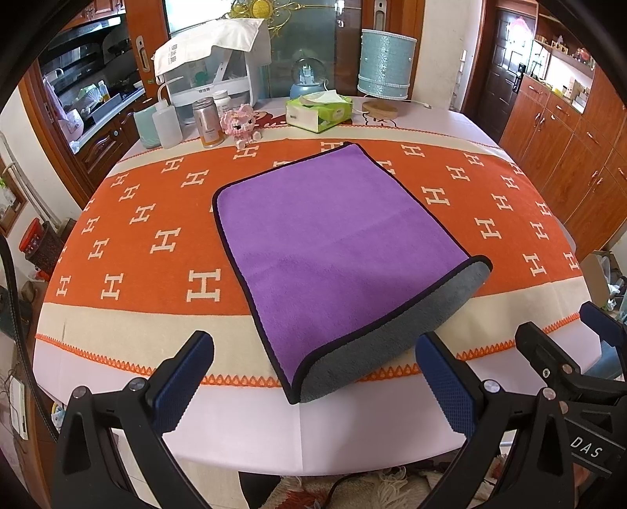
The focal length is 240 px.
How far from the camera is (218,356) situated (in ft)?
0.759

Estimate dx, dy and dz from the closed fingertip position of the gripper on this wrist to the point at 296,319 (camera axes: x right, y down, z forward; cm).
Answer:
(-1.6, 2.2, 11.8)

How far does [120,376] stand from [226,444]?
161 millimetres

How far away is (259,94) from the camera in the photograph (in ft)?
1.918

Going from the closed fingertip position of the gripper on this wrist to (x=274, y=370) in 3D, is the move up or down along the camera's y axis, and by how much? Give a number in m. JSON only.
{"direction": "down", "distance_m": 0.071}

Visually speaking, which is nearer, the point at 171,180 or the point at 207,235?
the point at 207,235

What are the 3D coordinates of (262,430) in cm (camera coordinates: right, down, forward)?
(-4.8, 16.1, 19.2)

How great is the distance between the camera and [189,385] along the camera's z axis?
0.081 metres

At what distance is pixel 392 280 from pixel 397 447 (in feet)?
0.624

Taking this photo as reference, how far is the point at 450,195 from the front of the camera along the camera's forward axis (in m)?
0.364

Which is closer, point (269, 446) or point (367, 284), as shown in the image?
point (269, 446)

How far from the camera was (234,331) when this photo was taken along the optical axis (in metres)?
0.247

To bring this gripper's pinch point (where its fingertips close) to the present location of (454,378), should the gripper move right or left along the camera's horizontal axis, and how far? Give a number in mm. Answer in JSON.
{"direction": "right", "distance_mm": 53}

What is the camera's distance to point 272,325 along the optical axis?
245 millimetres

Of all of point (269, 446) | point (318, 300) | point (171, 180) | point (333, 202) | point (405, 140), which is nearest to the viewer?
point (269, 446)

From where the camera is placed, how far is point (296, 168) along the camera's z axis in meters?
0.387

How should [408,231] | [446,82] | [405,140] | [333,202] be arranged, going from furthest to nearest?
[446,82] > [405,140] > [333,202] > [408,231]

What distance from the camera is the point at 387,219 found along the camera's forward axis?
325mm

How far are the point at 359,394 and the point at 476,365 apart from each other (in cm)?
14.5

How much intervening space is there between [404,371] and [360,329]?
0.224ft

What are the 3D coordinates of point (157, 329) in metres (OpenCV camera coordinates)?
(-0.189, 0.078, 0.245)

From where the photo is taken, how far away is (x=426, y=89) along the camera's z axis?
0.590 m

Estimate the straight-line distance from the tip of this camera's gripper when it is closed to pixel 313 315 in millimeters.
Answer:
122

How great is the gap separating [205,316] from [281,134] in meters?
0.415

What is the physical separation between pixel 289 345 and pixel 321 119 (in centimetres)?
44.4

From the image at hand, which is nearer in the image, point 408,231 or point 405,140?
point 408,231

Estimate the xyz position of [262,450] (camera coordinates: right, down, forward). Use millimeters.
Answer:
(-48, 179, 180)
